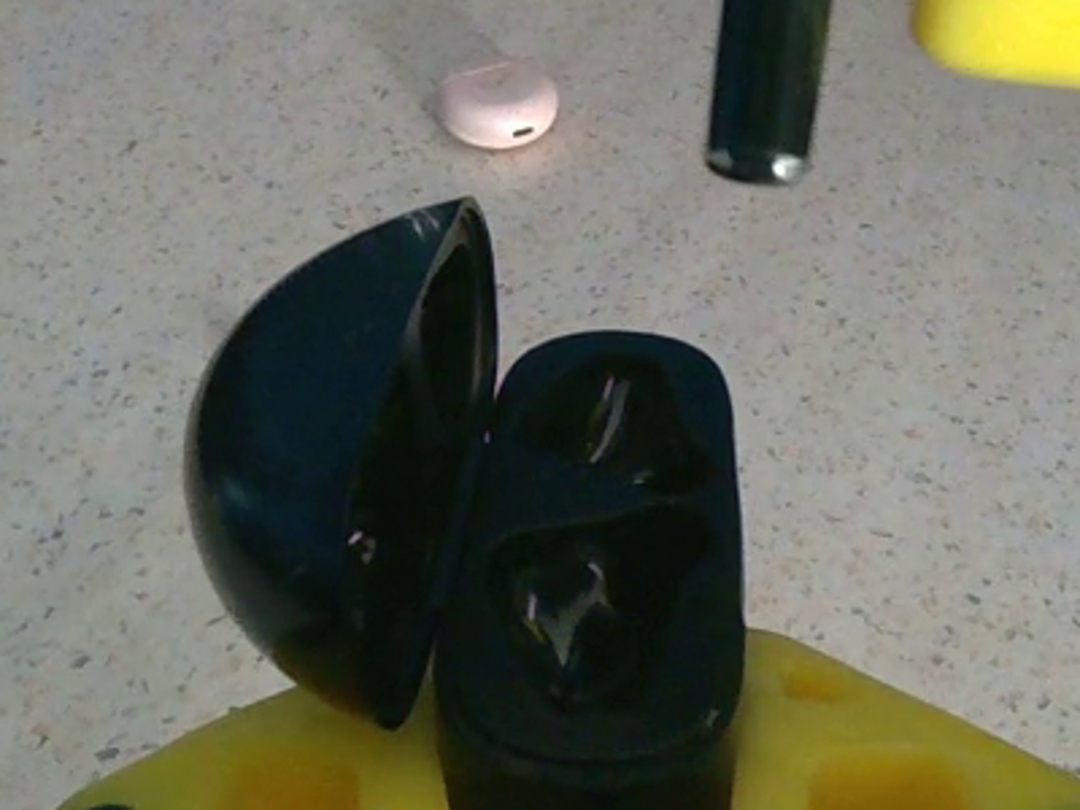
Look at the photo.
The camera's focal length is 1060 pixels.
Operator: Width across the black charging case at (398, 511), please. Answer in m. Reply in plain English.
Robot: In reality, the black charging case at (398, 511) is 0.043m wide.
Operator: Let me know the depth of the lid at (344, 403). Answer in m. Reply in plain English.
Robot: The range from the camera to the lid at (344, 403) is 0.065m.
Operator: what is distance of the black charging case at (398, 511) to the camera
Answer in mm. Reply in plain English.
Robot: Measured from the camera, the black charging case at (398, 511) is 68mm away.
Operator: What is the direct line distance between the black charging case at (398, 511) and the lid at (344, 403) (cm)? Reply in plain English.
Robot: Taking depth into account, the black charging case at (398, 511) and the lid at (344, 403) are 0.9cm apart.
